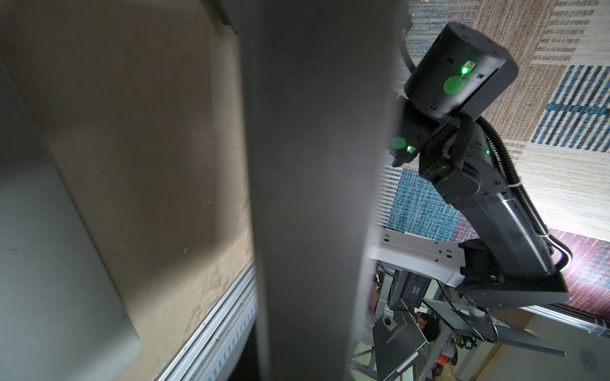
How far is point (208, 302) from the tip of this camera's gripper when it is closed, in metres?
0.20

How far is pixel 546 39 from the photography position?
0.45m

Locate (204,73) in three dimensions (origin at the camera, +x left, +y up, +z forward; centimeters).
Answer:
(7.9, 9.0, 18.2)

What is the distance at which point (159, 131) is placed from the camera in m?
0.16

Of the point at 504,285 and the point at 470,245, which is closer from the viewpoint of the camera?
the point at 504,285

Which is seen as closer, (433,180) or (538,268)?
(433,180)

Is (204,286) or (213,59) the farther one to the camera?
(204,286)

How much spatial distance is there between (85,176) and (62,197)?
1.5 centimetres

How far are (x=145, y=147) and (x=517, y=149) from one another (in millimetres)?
755

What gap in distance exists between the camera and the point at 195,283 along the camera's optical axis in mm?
224

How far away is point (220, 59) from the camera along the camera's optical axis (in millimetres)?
194

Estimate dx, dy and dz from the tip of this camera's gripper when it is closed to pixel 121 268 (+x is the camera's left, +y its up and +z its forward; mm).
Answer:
(125, -4, 56)

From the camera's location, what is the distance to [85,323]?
0.427ft

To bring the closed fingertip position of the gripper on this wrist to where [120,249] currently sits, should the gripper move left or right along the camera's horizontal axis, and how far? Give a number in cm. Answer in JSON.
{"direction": "left", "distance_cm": 12.3}

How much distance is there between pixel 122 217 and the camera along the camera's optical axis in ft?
0.47

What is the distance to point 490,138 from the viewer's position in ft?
0.77

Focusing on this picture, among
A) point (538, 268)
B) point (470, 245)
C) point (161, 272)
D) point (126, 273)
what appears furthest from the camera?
point (470, 245)

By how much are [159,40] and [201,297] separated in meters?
0.23

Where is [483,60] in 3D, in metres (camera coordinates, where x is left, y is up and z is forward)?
(-0.157, 0.099, 0.179)

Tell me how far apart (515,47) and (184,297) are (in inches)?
29.71

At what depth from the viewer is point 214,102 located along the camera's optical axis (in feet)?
0.65

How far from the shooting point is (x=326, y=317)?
61 mm

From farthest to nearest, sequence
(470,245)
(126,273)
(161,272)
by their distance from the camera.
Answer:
1. (470,245)
2. (161,272)
3. (126,273)

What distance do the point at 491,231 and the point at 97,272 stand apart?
0.39 m

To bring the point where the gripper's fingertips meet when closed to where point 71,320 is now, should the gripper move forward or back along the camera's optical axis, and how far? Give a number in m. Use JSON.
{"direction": "forward", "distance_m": 0.028}

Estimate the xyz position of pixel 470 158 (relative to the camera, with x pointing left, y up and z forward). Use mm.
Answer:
(-181, 27, 223)

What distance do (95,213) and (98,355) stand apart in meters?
0.09
